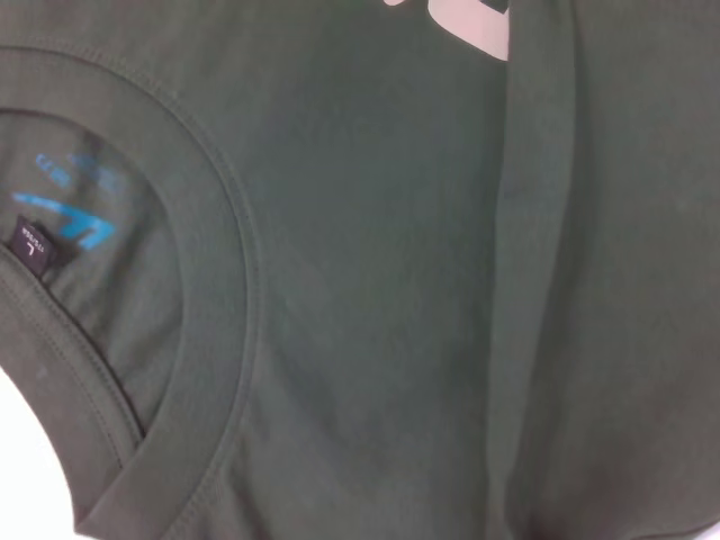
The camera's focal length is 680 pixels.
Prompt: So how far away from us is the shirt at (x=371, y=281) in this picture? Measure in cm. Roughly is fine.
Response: 21 centimeters

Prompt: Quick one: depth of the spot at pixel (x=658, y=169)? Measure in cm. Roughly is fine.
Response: 21 centimeters

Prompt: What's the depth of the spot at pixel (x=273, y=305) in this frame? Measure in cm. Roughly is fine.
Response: 22 centimeters

